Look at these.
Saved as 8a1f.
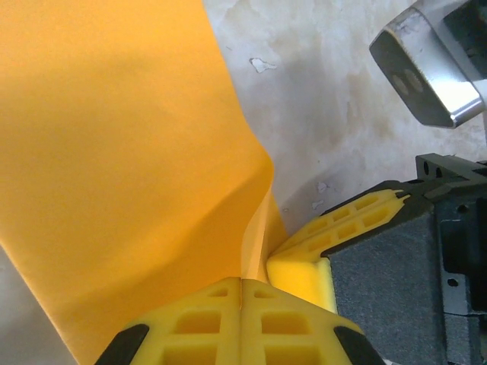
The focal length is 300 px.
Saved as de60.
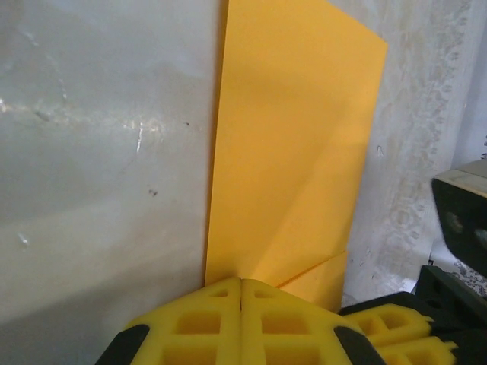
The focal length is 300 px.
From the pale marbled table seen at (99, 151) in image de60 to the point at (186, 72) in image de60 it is 2.6 cm.
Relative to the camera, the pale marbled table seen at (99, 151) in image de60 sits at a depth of 5.6 cm.
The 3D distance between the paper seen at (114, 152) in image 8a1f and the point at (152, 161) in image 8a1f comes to 1.3 cm.
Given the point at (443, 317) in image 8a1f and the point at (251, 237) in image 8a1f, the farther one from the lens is the point at (251, 237) in image 8a1f.
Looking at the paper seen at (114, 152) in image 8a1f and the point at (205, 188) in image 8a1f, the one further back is the point at (205, 188) in image 8a1f.
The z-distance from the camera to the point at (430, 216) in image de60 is 44.2 cm.
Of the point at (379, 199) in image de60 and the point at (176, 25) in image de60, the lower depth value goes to the point at (176, 25) in image de60.
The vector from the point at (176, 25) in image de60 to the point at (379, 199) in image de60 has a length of 18.8 cm.
